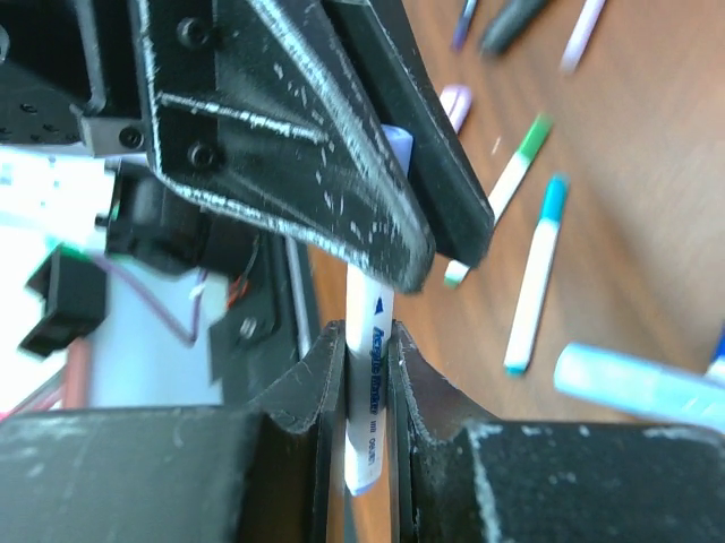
point [275, 301] z-depth: 0.42 metres
depth at point [536, 373]: 0.26 metres
farther item, point [330, 212] vs point [310, 509]: Point [330, 212]
measured depth of point [203, 71]: 0.11 metres
